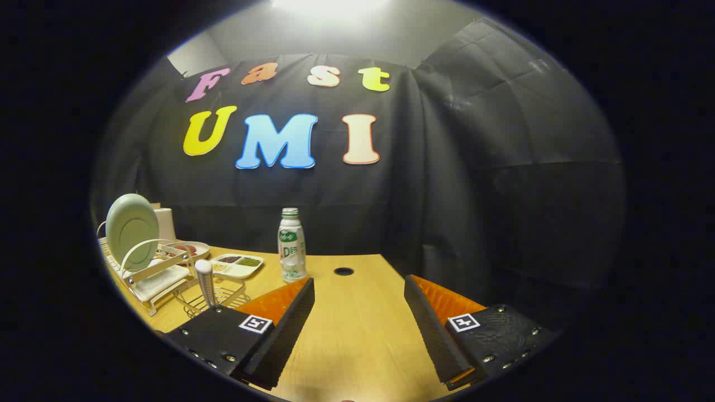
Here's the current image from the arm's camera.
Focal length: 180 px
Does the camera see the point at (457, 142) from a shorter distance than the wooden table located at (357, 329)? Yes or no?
no

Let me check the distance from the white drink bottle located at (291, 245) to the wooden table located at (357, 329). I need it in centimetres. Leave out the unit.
24.0

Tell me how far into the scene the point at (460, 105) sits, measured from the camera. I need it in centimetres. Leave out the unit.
58.0

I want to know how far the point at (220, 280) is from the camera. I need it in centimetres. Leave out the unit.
29.7

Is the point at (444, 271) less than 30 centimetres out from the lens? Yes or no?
no

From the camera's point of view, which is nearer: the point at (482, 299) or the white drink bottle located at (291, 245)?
white drink bottle located at (291, 245)

